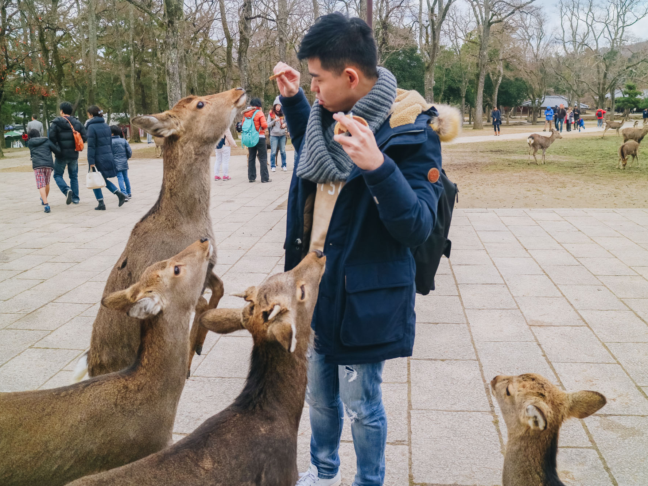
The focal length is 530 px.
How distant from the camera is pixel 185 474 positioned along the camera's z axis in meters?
2.02

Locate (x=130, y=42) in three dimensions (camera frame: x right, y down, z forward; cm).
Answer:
(-1425, -1479, 3899)

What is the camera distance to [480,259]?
25.3 feet

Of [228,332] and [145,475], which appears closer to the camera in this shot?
[145,475]

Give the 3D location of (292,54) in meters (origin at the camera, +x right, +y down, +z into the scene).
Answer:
(-2.50, -15.07, 42.10)

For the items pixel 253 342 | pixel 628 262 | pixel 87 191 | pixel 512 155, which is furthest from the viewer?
pixel 512 155

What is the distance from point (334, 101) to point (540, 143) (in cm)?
1950

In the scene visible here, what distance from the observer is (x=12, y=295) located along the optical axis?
669 centimetres

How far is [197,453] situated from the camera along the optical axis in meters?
2.12

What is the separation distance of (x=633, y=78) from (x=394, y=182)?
73.6m

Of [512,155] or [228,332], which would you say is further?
[512,155]

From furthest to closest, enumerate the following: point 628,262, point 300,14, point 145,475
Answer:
point 300,14 → point 628,262 → point 145,475

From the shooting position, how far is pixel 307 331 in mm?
2528

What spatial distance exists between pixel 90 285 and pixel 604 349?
604 centimetres

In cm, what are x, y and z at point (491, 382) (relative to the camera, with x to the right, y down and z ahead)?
(101, 84, 317)

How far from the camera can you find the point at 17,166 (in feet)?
75.5

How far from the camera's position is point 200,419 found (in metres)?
3.84

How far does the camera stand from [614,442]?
3479 millimetres

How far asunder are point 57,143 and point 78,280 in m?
7.05

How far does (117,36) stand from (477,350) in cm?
4162

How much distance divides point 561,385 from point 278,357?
284 cm

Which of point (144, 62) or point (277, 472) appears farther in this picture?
point (144, 62)

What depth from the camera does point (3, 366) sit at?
4.79m
